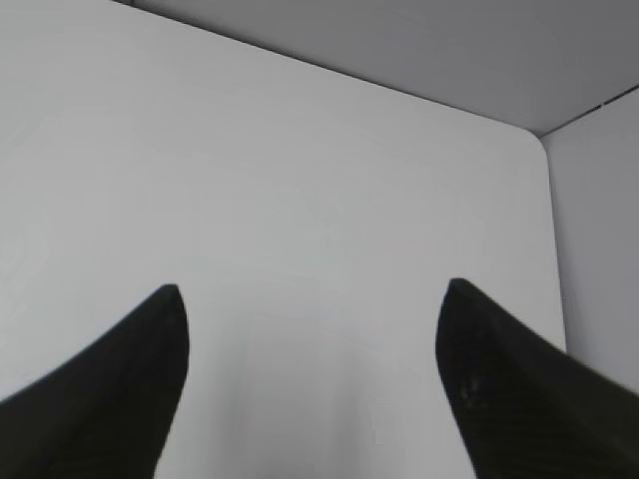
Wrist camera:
Input: How much distance separates the camera from the point at (371, 76) (centimetres)? Leave out the unit.
Output: 40.9
Input: How distant is the point at (342, 98) from the point at (348, 296) (centimetres)? Leave out the unit.
Output: 16.0
Input: closer to camera: the point at (206, 178) or the point at (342, 98)?
Output: point at (206, 178)
Input: Camera-to-point at (524, 50) range (centimetres)? Leave out the unit.
Output: 36.2
Input: Give me the depth of the point at (35, 125). Measure in centimetres. Leave out the unit.
Output: 31.4
